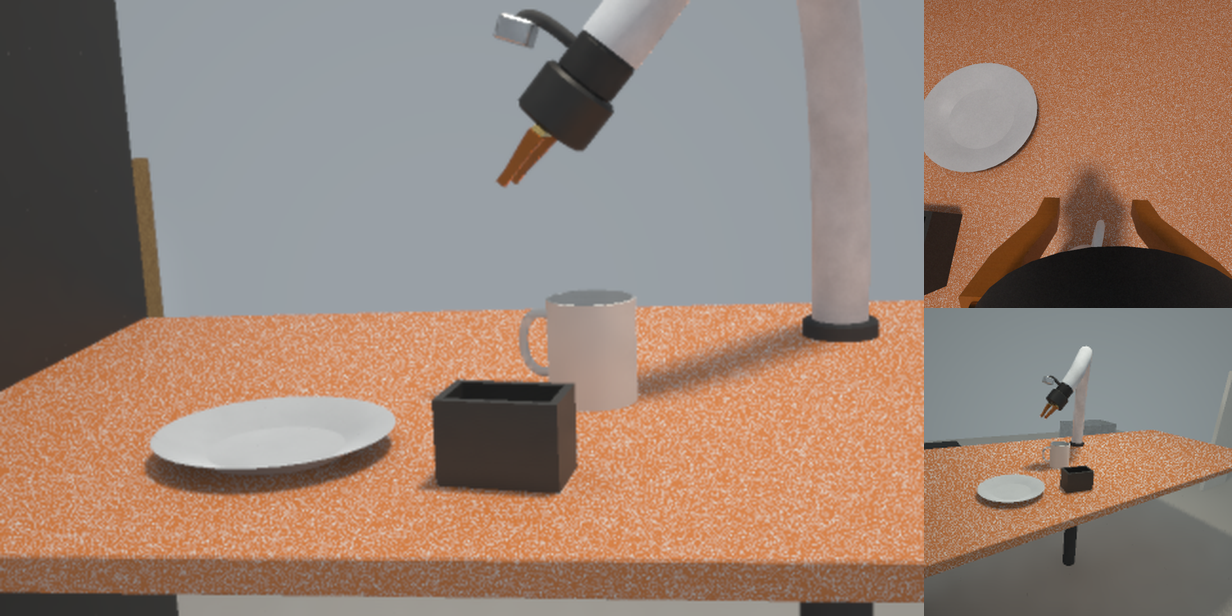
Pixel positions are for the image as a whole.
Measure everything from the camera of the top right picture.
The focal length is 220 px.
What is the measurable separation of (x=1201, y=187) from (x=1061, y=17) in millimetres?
444

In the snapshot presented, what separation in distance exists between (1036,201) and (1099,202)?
0.104 metres

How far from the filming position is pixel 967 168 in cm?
35.3

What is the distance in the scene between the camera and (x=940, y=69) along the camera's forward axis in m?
0.448

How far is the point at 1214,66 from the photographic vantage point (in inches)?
16.58

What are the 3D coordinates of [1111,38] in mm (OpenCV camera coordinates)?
(71, -240, 454)

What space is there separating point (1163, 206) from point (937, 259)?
0.338 m

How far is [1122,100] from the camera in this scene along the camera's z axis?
406 millimetres

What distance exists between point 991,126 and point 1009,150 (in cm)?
6.9

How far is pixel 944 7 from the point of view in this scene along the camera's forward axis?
50.7cm

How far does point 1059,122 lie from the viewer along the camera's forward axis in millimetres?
397

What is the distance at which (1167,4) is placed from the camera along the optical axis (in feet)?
1.567

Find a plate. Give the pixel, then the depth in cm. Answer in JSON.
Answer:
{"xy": [977, 117], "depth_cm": 40.3}

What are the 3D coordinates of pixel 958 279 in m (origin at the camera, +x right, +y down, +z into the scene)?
(-0.179, 0.189, 0.320)

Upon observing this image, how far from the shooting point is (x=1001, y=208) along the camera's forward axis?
351mm

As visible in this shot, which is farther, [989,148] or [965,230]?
[989,148]
